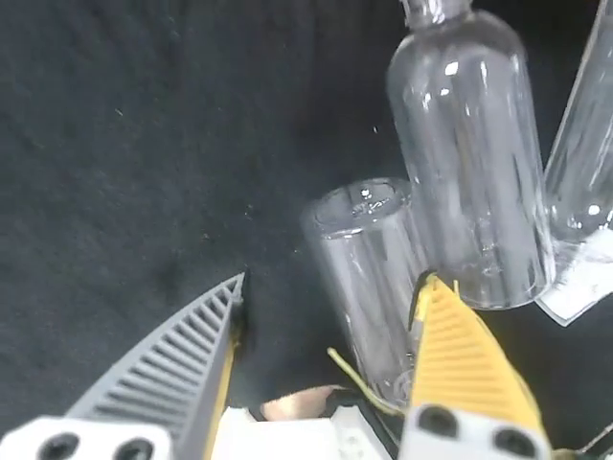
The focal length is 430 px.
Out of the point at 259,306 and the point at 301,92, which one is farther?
the point at 259,306

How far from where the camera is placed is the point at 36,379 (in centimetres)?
21.1

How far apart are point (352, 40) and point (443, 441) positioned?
132 millimetres

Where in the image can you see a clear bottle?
[369,269]

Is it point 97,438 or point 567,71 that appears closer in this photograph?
point 97,438

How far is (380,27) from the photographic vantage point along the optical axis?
0.508 feet

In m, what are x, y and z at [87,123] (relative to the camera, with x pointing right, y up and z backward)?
(-0.078, 0.038, -0.165)

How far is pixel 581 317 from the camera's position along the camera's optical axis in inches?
8.09

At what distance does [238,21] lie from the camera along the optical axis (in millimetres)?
154

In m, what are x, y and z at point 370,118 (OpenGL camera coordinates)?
(0.029, 0.040, -0.167)

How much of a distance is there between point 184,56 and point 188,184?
0.158 feet

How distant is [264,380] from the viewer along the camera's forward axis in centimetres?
21.4

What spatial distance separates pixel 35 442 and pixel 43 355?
0.518ft

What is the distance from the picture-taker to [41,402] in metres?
0.22

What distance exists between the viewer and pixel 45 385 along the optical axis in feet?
0.70

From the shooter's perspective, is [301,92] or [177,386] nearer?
[177,386]

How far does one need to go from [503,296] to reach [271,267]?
9.1 centimetres

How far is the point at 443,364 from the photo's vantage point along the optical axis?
95 millimetres
